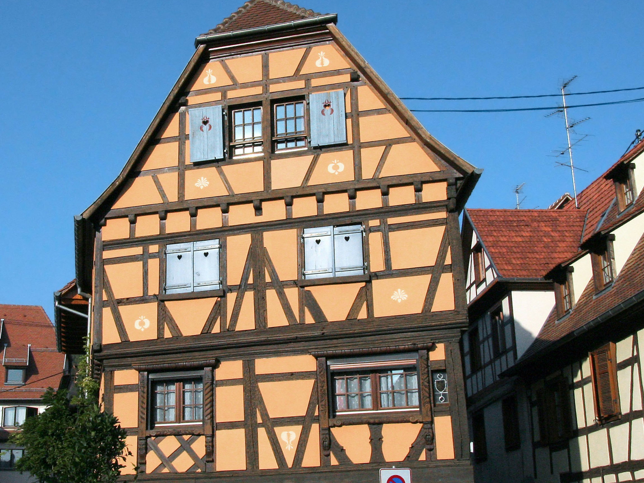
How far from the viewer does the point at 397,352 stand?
18.5 metres

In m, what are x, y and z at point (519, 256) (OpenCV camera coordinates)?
(5.32, 0.42, 26.21)

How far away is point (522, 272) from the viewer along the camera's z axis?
2552cm

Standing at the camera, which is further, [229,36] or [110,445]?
[229,36]

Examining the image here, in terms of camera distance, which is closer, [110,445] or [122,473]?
[110,445]

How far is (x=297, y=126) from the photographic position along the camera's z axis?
20.4 meters

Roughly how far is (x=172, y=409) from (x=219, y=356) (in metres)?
1.52

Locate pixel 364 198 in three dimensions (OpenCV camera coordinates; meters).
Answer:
(0.87, -0.86, 19.46)

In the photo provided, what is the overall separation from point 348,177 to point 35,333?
42.1 metres

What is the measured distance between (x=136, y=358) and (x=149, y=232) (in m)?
2.70

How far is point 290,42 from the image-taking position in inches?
817

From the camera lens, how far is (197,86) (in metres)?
21.0

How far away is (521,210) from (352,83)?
999 centimetres

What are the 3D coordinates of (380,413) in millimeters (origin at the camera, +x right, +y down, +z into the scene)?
(1107, 3255, 18299)

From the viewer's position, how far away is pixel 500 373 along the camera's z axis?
26.2 metres

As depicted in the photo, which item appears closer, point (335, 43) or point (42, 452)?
point (42, 452)

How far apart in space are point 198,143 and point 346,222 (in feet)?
12.4

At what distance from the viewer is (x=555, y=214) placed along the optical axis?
2850 centimetres

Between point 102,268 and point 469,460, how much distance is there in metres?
8.61

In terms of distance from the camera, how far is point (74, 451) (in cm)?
1400

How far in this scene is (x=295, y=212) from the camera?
1968 cm
